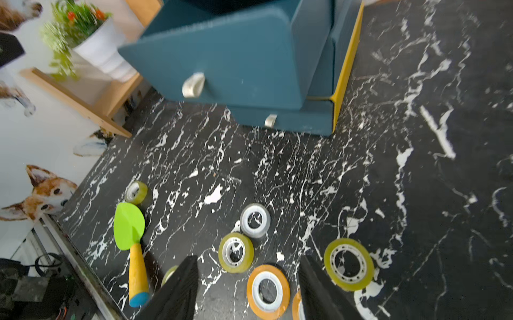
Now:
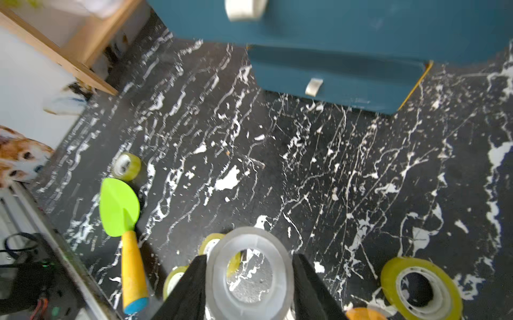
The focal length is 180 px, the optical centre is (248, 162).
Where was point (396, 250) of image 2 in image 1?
[335, 236]
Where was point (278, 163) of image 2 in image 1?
[251, 179]
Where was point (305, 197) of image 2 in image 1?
[270, 202]
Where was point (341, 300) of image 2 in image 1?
[296, 280]
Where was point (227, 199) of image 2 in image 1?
[213, 211]
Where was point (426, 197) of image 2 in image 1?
[355, 194]
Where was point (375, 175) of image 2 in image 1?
[320, 181]
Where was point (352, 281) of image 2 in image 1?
[304, 264]
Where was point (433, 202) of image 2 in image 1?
[360, 197]
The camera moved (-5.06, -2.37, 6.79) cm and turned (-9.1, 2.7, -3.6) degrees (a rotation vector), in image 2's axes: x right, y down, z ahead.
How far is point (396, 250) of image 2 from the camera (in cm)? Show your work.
In image 1: (335, 236)
Lens distortion: small
Without the rotation = (335, 236) rotated by (9.1, -2.7, 3.6) degrees = (317, 208)
Parallax in x = 317 − 396 = -79 px
Pixels from centre = 317 − 248 = 69 px
Depth = (focal length × move right − pixels from centre × move ahead) / parallax = (180 × (-5.06) − 69 × 6.79) / (-79) = (-910.8 − 468.51) / (-79) = -1379.31 / (-79) = 17.5 cm
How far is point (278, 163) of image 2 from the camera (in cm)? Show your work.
In image 1: (251, 179)
Lens distortion: small
Without the rotation = (251, 179) rotated by (9.1, -2.7, 3.6) degrees = (242, 150)
Parallax in x = 242 − 278 = -36 px
Pixels from centre = 242 − 248 = -6 px
Depth = (focal length × move right − pixels from centre × move ahead) / parallax = (180 × (-5.06) − (-6) × 6.79) / (-36) = (-910.8 − (-40.74)) / (-36) = -870.06 / (-36) = 24.2 cm
